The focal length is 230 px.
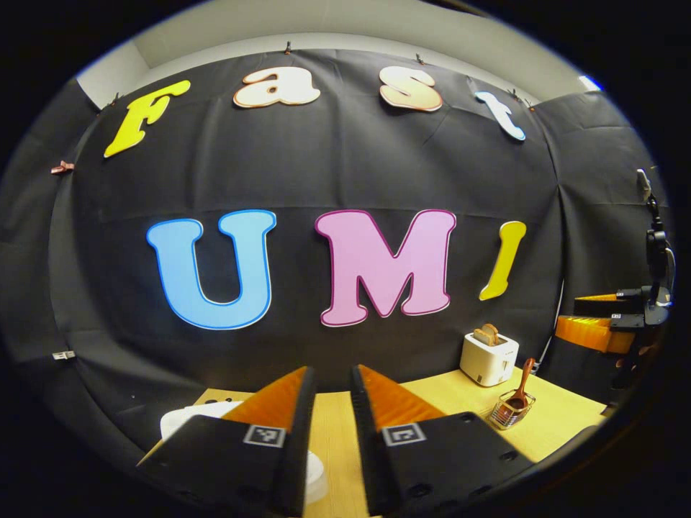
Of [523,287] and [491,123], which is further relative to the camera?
[523,287]

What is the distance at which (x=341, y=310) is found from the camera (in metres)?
0.551

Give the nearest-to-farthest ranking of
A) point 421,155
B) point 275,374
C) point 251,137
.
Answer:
point 251,137
point 421,155
point 275,374

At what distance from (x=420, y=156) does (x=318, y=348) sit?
24.82 inches

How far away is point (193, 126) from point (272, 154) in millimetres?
270

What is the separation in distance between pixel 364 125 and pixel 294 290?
0.497 m

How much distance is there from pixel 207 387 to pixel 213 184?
0.717 m

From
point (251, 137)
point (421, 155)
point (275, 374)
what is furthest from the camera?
point (275, 374)

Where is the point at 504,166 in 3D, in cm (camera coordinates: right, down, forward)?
(44.8, -29.5, 48.4)

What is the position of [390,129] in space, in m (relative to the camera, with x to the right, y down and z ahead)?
(0.121, -0.376, 0.500)

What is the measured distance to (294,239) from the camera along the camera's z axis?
0.502 metres

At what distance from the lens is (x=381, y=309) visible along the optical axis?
0.568 meters

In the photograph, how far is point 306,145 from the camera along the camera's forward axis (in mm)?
480

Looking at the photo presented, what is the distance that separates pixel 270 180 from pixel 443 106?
57.2 cm

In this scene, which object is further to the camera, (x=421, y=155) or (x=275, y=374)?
(x=275, y=374)

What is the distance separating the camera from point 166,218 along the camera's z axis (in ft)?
1.430

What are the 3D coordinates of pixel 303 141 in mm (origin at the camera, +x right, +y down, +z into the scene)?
(-95, -320, 478)

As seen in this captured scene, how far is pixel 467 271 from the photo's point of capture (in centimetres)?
58.3

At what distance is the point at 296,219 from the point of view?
1.627 ft

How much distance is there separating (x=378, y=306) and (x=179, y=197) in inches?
23.17

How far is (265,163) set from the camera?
0.471m

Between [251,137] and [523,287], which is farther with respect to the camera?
[523,287]

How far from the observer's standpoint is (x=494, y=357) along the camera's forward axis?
0.509m
